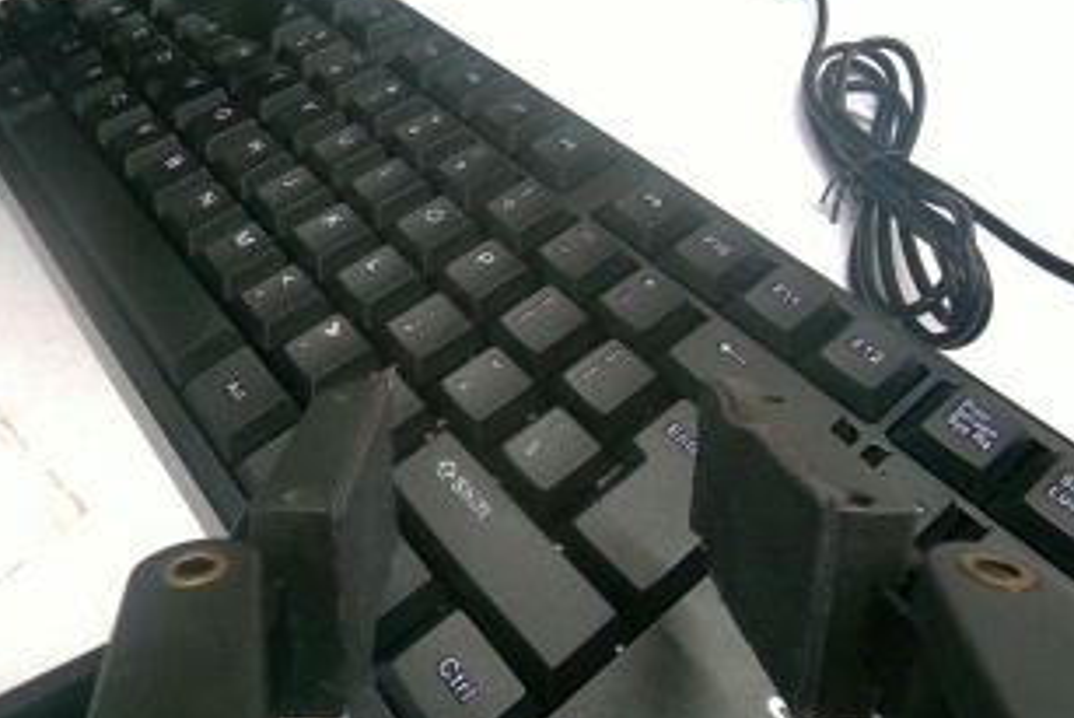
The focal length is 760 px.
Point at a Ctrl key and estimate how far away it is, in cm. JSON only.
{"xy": [456, 695], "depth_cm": 11.6}
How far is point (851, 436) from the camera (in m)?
0.141
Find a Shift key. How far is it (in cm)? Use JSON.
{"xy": [533, 604], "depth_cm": 12.4}
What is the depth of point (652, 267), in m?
0.164
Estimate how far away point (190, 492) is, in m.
0.161
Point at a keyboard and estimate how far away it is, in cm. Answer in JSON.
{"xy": [334, 211], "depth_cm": 17.9}
